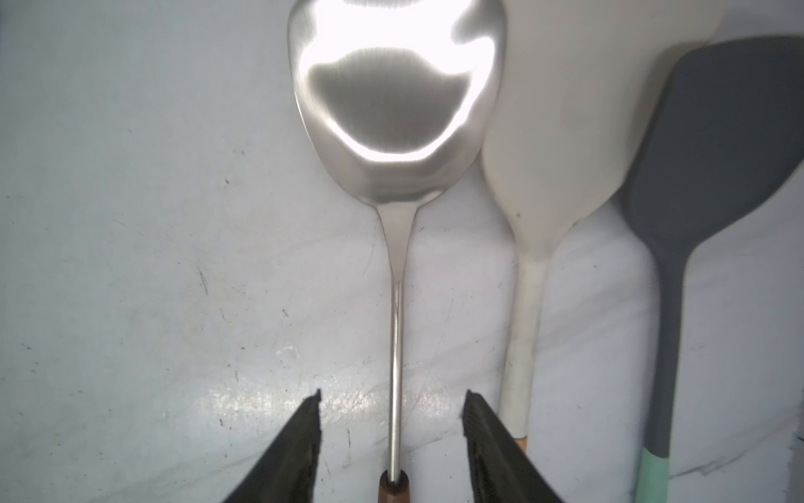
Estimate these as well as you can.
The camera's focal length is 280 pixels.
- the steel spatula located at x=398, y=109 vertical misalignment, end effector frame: Up by 8 centimetres
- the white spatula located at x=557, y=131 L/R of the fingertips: Right
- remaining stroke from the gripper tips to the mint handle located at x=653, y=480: 3 centimetres
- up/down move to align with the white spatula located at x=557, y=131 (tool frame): Up by 8 centimetres
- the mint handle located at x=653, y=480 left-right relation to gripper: Right
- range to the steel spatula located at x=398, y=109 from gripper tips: 12 centimetres
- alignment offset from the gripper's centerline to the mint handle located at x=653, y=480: Right by 16 centimetres / down by 11 centimetres
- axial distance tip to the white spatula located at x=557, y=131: 8 centimetres
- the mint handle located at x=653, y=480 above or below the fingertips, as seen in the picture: Below
